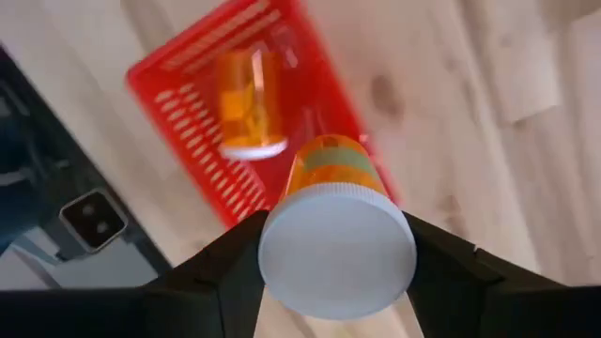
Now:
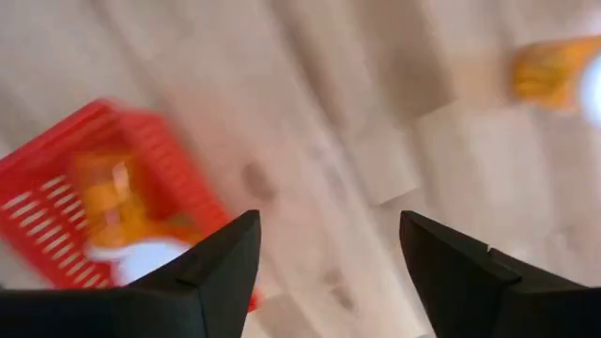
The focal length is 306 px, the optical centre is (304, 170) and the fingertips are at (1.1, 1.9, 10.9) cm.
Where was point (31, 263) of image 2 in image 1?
[179, 155]
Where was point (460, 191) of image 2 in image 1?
out of view
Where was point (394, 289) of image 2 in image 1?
[514, 221]
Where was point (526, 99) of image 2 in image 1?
out of view
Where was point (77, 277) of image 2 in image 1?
[212, 177]
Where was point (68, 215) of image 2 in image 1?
[199, 120]
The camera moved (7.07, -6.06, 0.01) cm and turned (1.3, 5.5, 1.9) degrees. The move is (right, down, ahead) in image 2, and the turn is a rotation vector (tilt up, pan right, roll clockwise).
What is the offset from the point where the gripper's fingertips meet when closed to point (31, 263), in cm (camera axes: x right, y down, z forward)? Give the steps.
In image 1: (179, 155)
Lens distortion: small
Without the rotation = (179, 155) rotated by (-1.3, -5.5, -1.9) degrees = (143, 166)
Shift in x = 143 - 31 = 112 px
Pixels from centre = 143 - 304 = -161 px
Depth = (focal length * move right - pixels from centre * move ahead) / shift = (306 * 7.07 - (-161) * 0.01) / 112 = (2163.42 - (-1.61)) / 112 = 2165.03 / 112 = 19.3 cm
Right of the camera ~ -17.5 cm
Down from the camera ~ 6.0 cm
From the fingertips = (right, down, depth) - fingertips = (-17.5, 6.0, 19.3) - (1.1, 1.9, 10.9) = (-18.6, 4.1, 8.4) cm
Would closing now pinch that exact spot? no
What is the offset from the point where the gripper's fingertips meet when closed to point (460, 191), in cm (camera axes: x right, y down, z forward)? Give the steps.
In image 1: out of view, so can't triangulate
Depth by eye ~ 23.1 cm
Right of the camera = (x - centre x) * depth / focal length = (460 - 304) * 23.1 / 306 = 11.8 cm
Down from the camera = (y - centre y) * depth / focal length = (191 - 170) * 23.1 / 306 = 1.6 cm
From the fingertips = (right, down, depth) - fingertips = (11.8, 1.6, 23.1) - (1.1, 1.9, 10.9) = (10.7, -0.3, 12.2) cm
Would closing now pinch that exact spot? no
